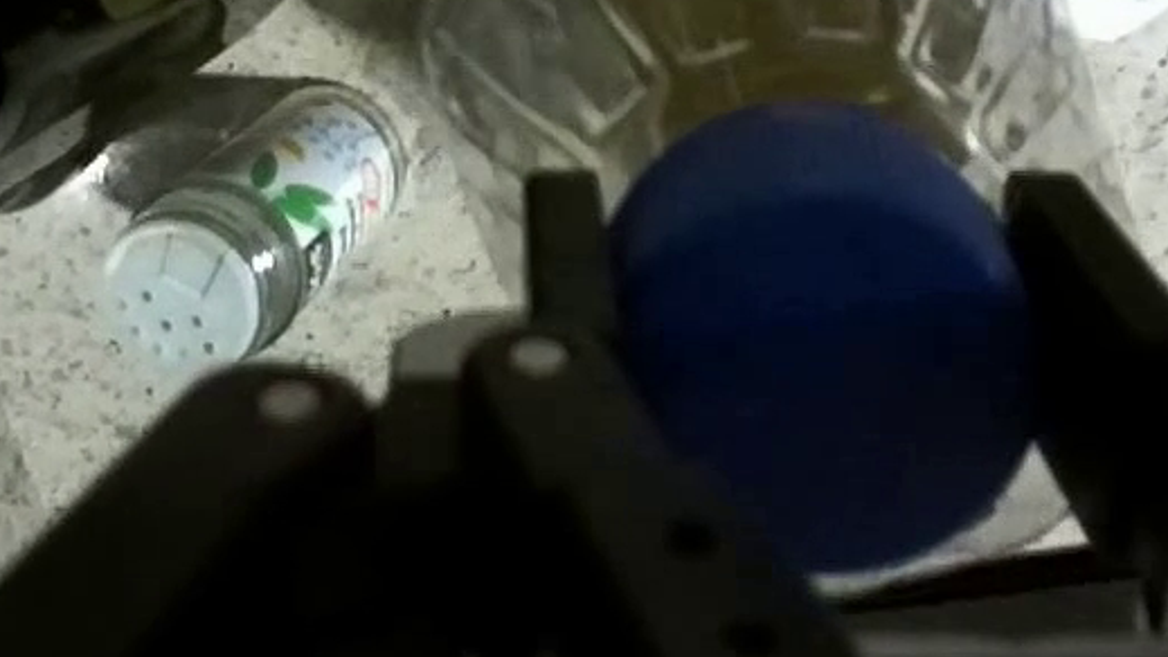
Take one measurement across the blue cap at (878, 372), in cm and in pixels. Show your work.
Physical size ≈ 4.3 cm
Edges: (664, 158), (1001, 496)
Apparent size = √((1001 − 664)² + (496 − 158)²) = 477 px
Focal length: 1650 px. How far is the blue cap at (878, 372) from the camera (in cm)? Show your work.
Distance = focal length × physical size / apparent size = 1650 × 4.3 / 477 = 14.9 cm
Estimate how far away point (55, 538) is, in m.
0.10
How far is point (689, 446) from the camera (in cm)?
14.7
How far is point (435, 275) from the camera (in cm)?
46.8
